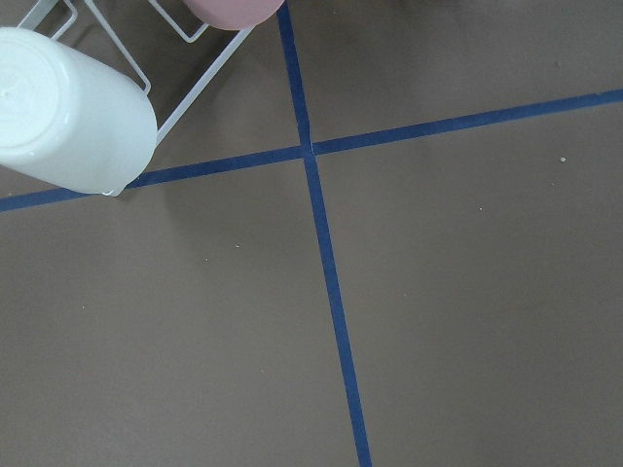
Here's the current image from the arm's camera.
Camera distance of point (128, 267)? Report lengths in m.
0.349m.
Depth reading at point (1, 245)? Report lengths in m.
0.346m.
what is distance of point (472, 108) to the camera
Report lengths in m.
0.354m.
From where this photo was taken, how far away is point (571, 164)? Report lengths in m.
0.357m.
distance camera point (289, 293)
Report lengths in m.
0.353m.
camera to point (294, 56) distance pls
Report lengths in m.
0.349m.
